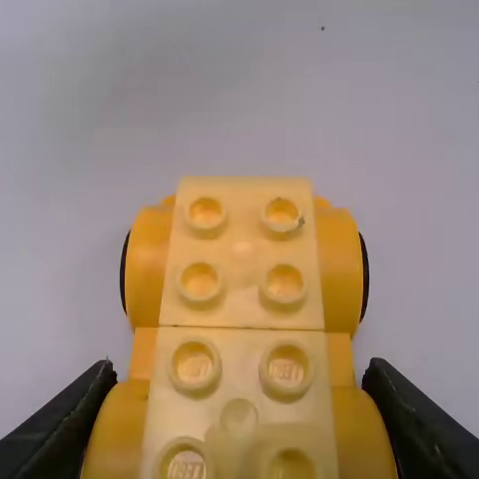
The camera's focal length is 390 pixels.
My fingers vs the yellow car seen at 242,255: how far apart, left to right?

Right by 0.2 centimetres.

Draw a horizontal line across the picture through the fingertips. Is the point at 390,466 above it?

No.

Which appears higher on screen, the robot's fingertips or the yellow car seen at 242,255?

The yellow car seen at 242,255.

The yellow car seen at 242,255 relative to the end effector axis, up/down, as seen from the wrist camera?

Up by 3.4 centimetres.

